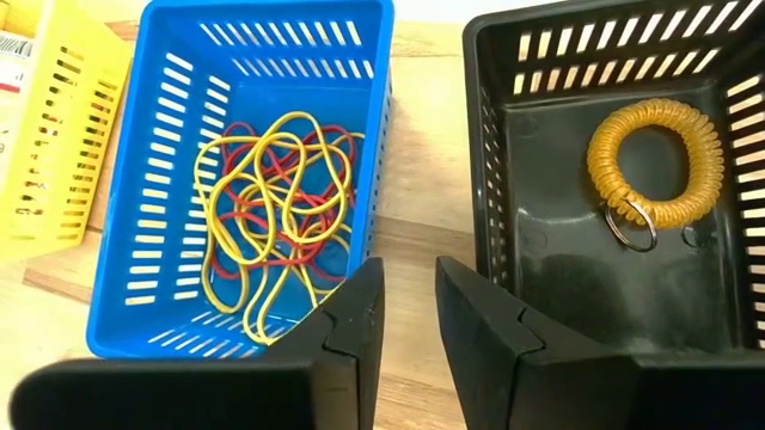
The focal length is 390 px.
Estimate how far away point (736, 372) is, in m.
0.04
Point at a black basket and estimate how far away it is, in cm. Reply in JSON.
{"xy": [662, 300], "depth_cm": 15.6}
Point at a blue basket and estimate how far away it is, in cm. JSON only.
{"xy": [245, 60], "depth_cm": 19.5}
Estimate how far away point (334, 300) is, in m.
0.08
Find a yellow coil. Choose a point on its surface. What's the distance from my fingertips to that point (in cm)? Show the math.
Where the fingertips would meet: at (419, 281), depth ≈ 10.9 cm
Yellow coil: at (671, 114), depth ≈ 15.4 cm
Forward = object depth - fingertip depth = 15.4 - 10.9 = 4.5 cm
Right of the fingertips ≈ 10.5 cm
Down from the fingertips ≈ -5.9 cm
Distance = sqrt(forward^2 + right^2 + down^2) = sqrt(4.5^2 + 10.5^2 + (-5.9)^2) = 12.9 cm
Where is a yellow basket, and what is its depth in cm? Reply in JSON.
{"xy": [51, 159], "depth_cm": 20.4}
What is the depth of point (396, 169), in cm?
19.2
